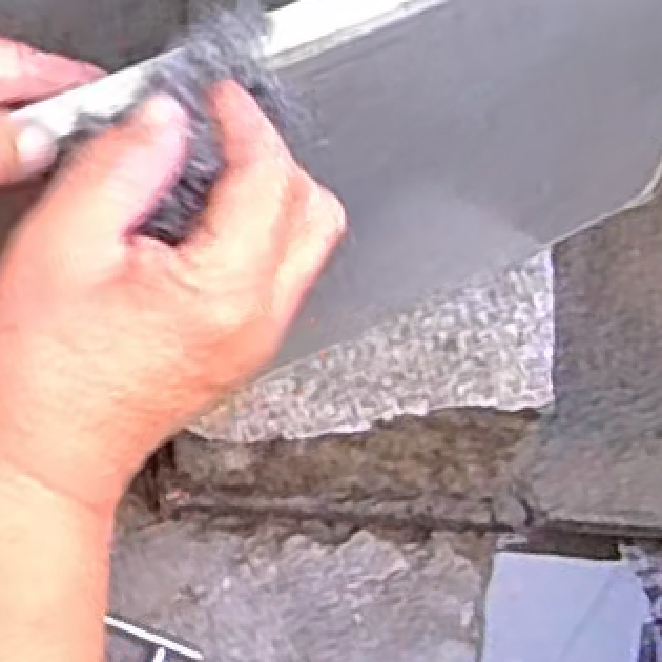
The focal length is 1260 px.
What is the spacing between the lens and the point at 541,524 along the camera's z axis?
826 millimetres

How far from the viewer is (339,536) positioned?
0.840 meters

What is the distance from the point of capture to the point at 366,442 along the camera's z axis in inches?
28.64

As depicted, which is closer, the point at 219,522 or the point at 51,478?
the point at 51,478

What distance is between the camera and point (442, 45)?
0.447 meters

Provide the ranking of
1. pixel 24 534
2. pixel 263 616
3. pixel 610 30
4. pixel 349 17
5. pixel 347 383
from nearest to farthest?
pixel 24 534
pixel 349 17
pixel 610 30
pixel 347 383
pixel 263 616

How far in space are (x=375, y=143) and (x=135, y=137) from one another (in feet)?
0.504

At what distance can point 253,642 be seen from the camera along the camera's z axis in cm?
81.9

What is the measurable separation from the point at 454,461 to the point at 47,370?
456 mm

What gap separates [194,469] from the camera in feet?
2.391

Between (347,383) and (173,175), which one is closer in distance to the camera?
(173,175)

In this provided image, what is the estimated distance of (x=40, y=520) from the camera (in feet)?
1.128

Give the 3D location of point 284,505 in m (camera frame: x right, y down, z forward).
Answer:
(-0.030, 0.111, 0.813)

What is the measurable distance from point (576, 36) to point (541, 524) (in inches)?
16.19

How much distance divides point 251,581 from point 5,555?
1.646ft

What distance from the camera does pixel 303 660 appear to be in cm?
82.1

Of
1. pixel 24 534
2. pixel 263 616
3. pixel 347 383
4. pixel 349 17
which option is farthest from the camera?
pixel 263 616

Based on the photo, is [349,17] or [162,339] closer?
[162,339]

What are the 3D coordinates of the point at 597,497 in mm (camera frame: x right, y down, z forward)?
(171, 106, 824)

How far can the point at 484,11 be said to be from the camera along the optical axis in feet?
1.438

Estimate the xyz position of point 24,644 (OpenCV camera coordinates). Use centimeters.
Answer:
(-8.0, 8.1, 33.3)

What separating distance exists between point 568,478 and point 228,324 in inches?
20.25

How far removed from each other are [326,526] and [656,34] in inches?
16.61
